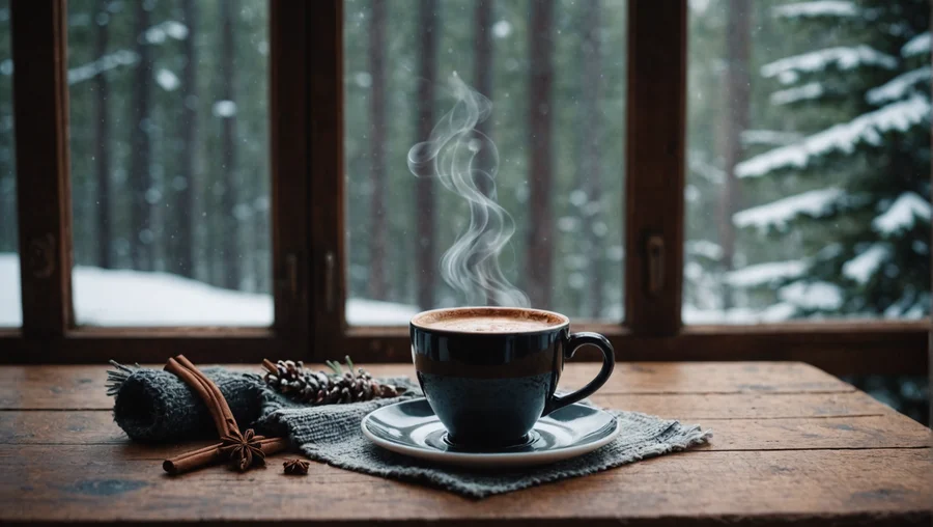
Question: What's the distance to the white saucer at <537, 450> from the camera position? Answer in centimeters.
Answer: The camera is 68.5 cm from the white saucer at <537, 450>.

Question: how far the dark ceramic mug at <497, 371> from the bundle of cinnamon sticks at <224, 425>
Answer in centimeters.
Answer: Looks like 17.5 cm.

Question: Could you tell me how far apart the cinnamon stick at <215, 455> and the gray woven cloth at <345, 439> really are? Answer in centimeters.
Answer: I'd say 8.3 cm.

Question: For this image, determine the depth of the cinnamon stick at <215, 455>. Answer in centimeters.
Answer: 69.9 cm or so.

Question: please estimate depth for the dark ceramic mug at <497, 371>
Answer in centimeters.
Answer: The dark ceramic mug at <497, 371> sits about 68.0 cm away.

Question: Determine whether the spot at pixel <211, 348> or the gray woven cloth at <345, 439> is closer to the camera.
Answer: That's the gray woven cloth at <345, 439>.

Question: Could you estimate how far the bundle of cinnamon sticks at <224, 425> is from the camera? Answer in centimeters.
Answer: 72.7 cm from the camera.

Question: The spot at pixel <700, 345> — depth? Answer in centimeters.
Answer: 101.9 cm or so.

